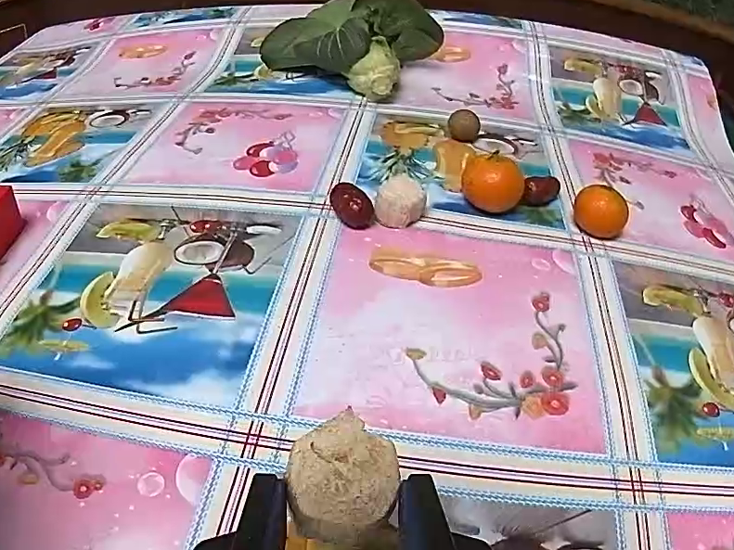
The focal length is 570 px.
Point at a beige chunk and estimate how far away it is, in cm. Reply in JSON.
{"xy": [341, 469], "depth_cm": 12.1}
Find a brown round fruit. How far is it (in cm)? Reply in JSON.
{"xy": [464, 126], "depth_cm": 36.1}
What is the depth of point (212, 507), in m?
0.185
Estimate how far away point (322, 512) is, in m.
0.116
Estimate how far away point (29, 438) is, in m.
0.201
